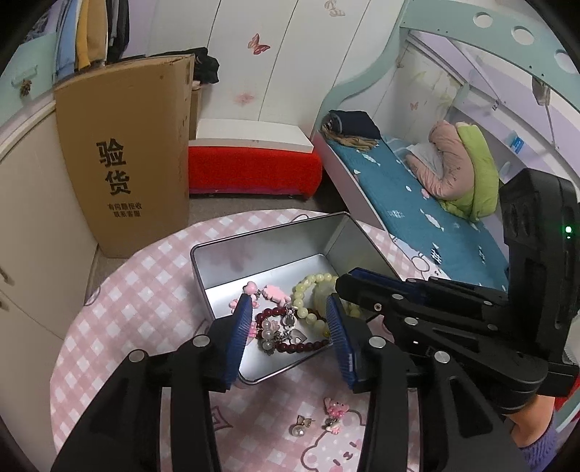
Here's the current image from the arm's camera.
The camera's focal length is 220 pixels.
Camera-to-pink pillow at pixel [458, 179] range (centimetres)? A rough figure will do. 102 cm
